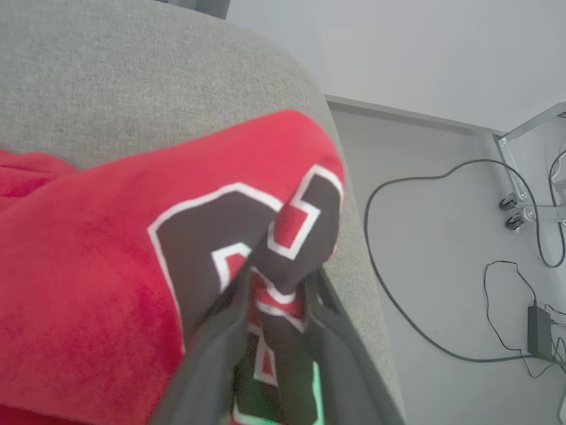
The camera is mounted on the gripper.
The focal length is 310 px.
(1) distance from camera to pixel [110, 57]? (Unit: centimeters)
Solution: 21.1 centimeters
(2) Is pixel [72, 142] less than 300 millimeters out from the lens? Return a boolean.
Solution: true
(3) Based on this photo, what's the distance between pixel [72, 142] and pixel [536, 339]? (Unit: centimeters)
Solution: 121.4 centimeters
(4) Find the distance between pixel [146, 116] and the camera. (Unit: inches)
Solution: 8.0 inches
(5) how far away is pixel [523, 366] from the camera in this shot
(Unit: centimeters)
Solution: 86.8 centimeters
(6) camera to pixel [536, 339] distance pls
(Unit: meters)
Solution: 0.912 meters
